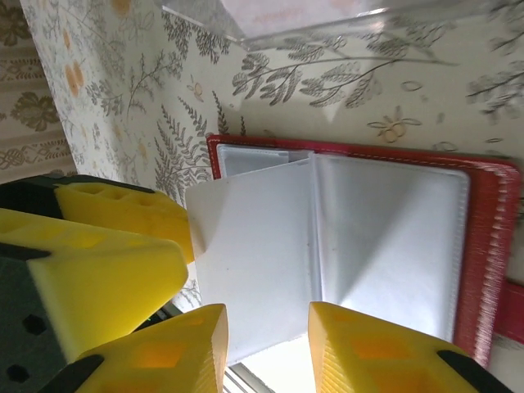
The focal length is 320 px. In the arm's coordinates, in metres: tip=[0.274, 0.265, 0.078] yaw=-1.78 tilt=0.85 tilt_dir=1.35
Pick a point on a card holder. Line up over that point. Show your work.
Card holder: at (490, 237)
Going straight down, the gripper lands at: (375, 243)
Error right in the image ≈ 0.036 m
Error up in the image ≈ 0.018 m
Image right, in the arm's axes = (cos(yaw), sin(yaw)) = (cos(-1.78), sin(-1.78)) = (-0.208, -0.978)
Image up, in the arm's axes = (-sin(yaw), cos(yaw)) = (0.978, -0.208)
Move = error right × image right + error up × image up = 0.036 × (-0.208, -0.978) + 0.018 × (0.978, -0.208) = (0.010, -0.039) m
Target = tip + move = (0.274, 0.265) + (0.010, -0.039) = (0.284, 0.226) m
Distance to move = √(0.010² + (-0.039)²) = 0.040 m
Lined up before moving (within 0.02 m)? 0.040 ≥ 0.02, so no
